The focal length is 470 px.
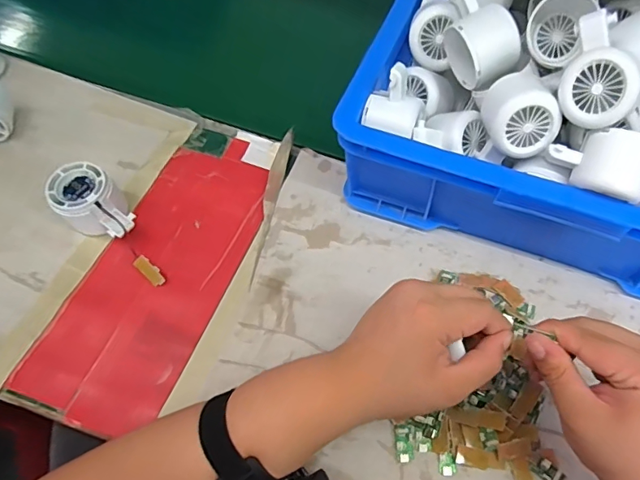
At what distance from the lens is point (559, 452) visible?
1.216 feet

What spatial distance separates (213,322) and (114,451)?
0.142 metres

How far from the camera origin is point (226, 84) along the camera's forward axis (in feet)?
3.544

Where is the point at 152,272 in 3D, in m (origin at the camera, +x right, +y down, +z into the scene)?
(-0.160, 0.034, 0.482)

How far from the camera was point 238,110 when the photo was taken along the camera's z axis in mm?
1110

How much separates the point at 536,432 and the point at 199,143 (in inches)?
18.44

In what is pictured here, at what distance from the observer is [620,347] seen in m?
0.280

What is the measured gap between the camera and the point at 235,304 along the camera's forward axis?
468 mm

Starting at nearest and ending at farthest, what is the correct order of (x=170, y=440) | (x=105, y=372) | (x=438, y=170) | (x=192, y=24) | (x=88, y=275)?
(x=170, y=440), (x=438, y=170), (x=105, y=372), (x=88, y=275), (x=192, y=24)

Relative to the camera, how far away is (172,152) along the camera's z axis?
568mm

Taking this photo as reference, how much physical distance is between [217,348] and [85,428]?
12.7 centimetres

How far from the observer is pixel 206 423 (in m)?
0.338

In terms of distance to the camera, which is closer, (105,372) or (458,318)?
(458,318)

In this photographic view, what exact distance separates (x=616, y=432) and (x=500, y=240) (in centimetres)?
24.3

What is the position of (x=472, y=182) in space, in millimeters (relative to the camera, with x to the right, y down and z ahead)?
(132, -48, 397)

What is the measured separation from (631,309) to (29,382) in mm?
572

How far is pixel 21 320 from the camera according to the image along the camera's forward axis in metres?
0.482

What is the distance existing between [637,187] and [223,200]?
39.5 cm

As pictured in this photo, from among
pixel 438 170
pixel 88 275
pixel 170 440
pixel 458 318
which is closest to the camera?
pixel 458 318

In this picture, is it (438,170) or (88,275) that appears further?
(88,275)

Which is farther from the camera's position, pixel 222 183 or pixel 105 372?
pixel 222 183

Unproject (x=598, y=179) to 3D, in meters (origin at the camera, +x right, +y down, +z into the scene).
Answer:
(0.224, -0.048, 0.358)

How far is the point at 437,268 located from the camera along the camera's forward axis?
469mm
